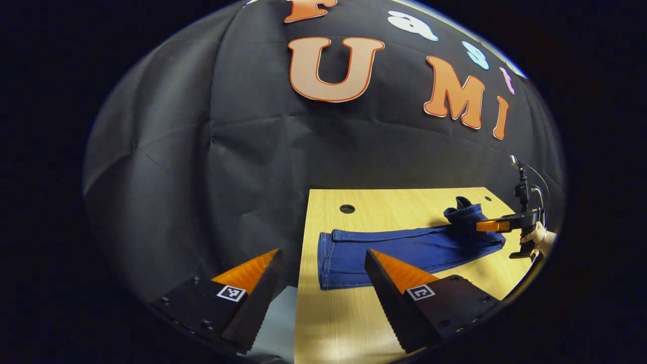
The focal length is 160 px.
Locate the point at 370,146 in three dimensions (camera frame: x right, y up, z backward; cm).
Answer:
(18.1, 16.2, -57.5)

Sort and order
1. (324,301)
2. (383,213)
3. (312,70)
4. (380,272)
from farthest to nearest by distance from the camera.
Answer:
(383,213) > (312,70) > (324,301) > (380,272)

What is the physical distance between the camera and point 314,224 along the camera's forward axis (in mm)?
511

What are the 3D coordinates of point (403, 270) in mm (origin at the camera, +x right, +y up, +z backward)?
(61, -74, -96)

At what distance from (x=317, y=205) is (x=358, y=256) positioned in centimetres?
28.8

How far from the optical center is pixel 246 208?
584mm

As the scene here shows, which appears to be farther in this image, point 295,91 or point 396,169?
point 396,169

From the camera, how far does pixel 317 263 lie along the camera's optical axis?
0.356 metres

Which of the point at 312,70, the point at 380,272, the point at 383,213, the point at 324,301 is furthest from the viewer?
the point at 383,213

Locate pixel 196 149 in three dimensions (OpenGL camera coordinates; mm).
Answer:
(-386, 121, -374)

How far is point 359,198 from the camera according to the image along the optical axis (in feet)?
2.125

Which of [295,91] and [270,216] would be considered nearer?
[295,91]

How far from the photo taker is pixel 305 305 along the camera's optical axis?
0.245 m

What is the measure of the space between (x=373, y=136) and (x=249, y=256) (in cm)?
76.6

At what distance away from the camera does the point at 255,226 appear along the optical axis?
2.016 feet

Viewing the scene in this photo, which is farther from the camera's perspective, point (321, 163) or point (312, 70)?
point (321, 163)

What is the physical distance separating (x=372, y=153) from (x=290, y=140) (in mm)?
316

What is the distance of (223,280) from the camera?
0.076 m

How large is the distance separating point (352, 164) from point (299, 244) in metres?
0.476

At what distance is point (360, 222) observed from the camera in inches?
20.43

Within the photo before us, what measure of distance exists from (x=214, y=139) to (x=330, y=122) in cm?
40.4

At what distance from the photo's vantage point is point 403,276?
0.087 m

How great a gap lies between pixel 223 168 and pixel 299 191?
331 millimetres
